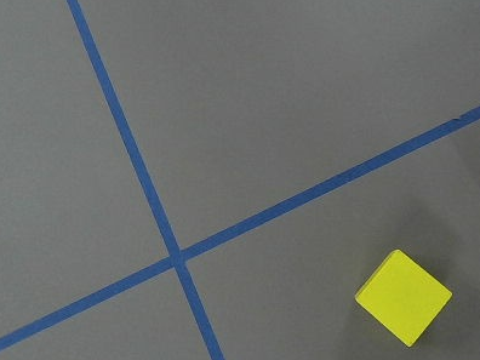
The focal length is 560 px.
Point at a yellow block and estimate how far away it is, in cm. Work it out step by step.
Pixel: (401, 295)
Endpoints: (374, 273), (431, 320)
Size in the image = sqrt((431 - 374)**2 + (320 - 273)**2) = 74 px
Actual size ~ 5.1 cm
Distance from the camera = focal length * actual size / size in the image = 560 * 5.1 / 74 = 38.6 cm
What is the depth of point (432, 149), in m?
0.478
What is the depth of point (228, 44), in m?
0.522
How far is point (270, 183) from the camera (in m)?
0.488
